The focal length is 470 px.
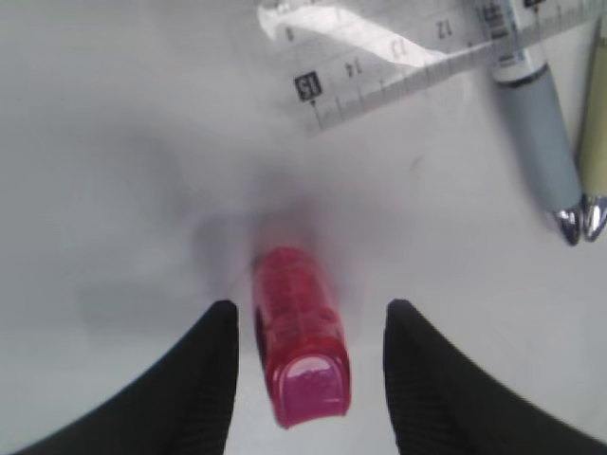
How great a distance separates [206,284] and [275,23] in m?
0.067

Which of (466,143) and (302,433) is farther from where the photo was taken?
(302,433)

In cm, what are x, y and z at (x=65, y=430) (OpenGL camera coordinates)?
(-3.4, -3.1, -6.7)

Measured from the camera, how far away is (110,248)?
115 mm

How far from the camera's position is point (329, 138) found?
0.112m

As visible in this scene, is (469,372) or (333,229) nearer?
(469,372)

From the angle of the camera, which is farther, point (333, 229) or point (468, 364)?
point (333, 229)

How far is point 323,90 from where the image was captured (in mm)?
105

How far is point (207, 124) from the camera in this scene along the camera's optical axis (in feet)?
0.345

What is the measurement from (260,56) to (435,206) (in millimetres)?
61

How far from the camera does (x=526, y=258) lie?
140mm

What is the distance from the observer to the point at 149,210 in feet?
0.368

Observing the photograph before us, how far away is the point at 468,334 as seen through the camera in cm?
15.1

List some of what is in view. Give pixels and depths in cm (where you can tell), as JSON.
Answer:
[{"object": "clear ruler", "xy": [398, 66]}, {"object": "pink pencil sharpener", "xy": [298, 331], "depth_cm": 9.9}]

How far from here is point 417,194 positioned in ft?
0.406

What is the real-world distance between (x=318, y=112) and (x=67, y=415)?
0.112m

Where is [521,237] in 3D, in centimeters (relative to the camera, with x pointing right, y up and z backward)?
(6.3, -0.7, -13.7)

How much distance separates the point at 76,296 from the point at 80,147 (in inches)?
1.57
